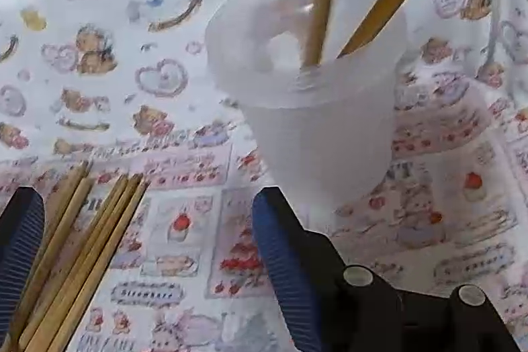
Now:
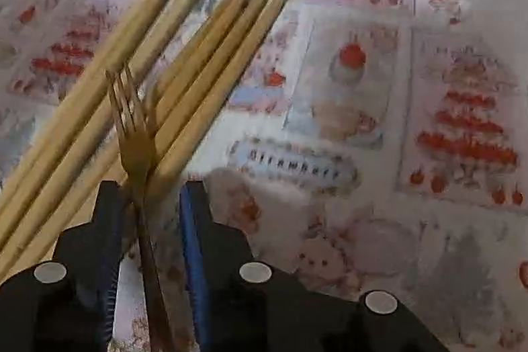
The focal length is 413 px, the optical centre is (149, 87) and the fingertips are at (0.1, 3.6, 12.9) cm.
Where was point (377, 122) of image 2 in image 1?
[195, 260]
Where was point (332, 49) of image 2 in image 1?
[170, 220]
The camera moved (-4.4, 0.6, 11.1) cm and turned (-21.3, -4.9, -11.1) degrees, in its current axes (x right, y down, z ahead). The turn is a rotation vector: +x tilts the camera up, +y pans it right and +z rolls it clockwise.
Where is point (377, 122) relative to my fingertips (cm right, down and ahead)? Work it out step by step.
Match in image 1: (195, 260)
Lens distortion: too large to triangulate
Depth by eye ≈ 12.7 cm
Right of the camera ≈ 7.9 cm
Down from the camera ≈ 1.2 cm
From the fingertips = (right, down, depth) - fingertips = (7.9, 1.2, 12.7) - (0.1, 3.6, 12.9) = (7.8, -2.4, -0.2) cm
Between the fingers? no
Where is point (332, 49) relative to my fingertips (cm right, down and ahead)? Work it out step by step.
Match in image 1: (170, 220)
Lens distortion: too large to triangulate
Depth by eye ≈ 15.1 cm
Right of the camera ≈ 7.2 cm
Down from the camera ≈ -1.5 cm
From the fingertips = (right, down, depth) - fingertips = (7.2, -1.5, 15.1) - (0.1, 3.6, 12.9) = (7.1, -5.1, 2.2) cm
Between the fingers? no
